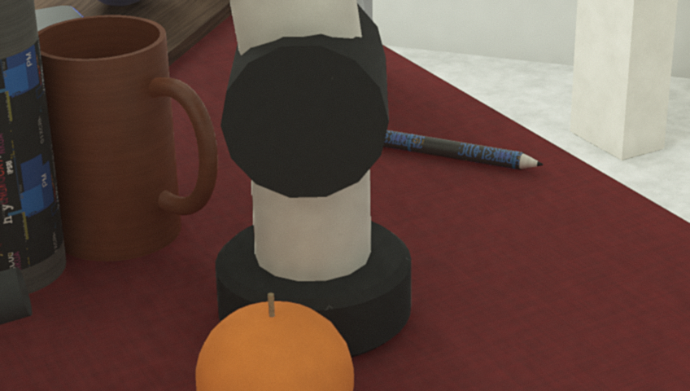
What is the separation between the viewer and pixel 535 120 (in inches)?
125.63

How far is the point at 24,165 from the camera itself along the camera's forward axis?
682mm

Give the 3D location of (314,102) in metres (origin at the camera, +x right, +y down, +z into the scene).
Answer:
(-0.013, -0.040, 0.593)

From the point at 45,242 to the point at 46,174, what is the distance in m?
0.036

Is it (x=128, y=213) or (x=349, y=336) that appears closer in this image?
(x=349, y=336)

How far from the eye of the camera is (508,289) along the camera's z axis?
70.5cm

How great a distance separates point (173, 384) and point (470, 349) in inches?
5.56

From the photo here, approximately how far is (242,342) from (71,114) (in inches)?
8.03

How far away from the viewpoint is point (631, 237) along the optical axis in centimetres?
75.3

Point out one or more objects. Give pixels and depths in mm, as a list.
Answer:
- mug [120, 136]: 709 mm

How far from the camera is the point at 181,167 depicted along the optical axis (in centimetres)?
84.5

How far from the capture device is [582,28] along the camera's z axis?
299.7 centimetres

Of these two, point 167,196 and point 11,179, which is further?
point 167,196

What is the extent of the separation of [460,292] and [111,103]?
0.203m

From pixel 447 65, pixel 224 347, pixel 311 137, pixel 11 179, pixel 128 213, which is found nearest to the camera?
pixel 224 347

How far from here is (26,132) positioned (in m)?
0.678

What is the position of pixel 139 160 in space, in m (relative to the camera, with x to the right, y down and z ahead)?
(-0.108, -0.018, 0.720)

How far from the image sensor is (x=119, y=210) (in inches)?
28.62
